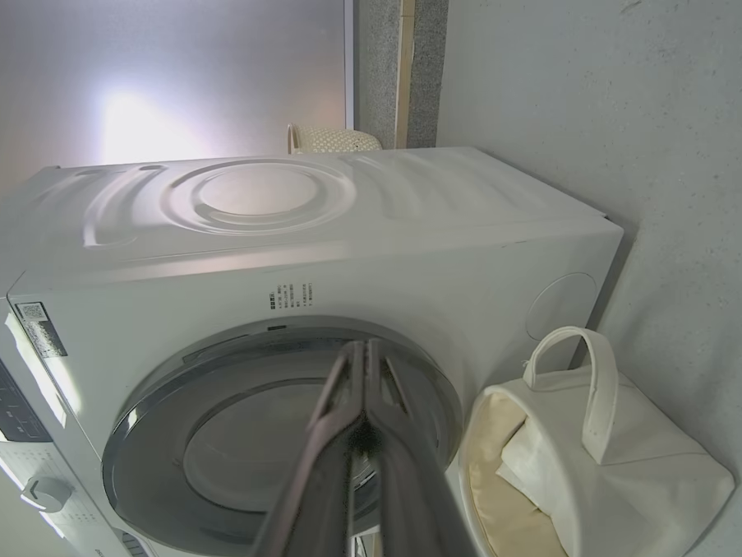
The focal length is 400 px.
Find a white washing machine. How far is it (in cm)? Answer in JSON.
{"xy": [126, 322], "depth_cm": 36.9}
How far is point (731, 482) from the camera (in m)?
0.395
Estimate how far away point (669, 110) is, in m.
0.427
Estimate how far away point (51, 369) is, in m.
0.375
